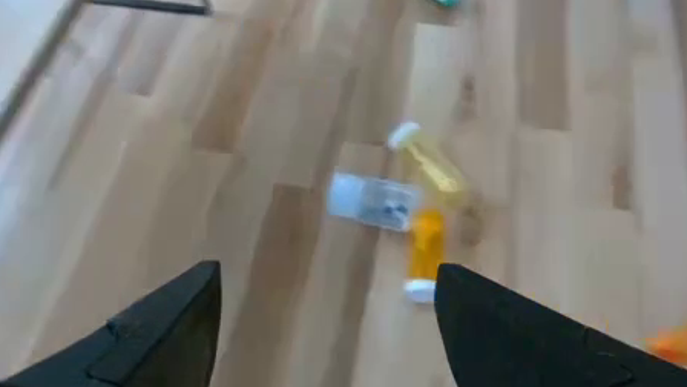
**Question:** How far would I have to move to get from pixel (63, 224) to pixel (20, 143) in a straight line? Report lengths in m. A rough figure will do. Leave out the unit.
**Answer:** 0.10

**Question:** How far from the camera would you say pixel (624, 109) is? Report lengths in m. A rough figure will do. Leave out the unit.
**Answer:** 0.43

**Question:** which is deeper pixel (335, 314) or pixel (563, 337)
**Answer:** pixel (335, 314)

**Question:** depth from camera for pixel (88, 13)
Report lengths in m. A rough figure will do. Leave out the unit.
**Answer:** 0.49

**Question:** What's the depth to pixel (293, 248)? Report lengths in m. A rough figure will do. Leave out the unit.
**Answer:** 0.37

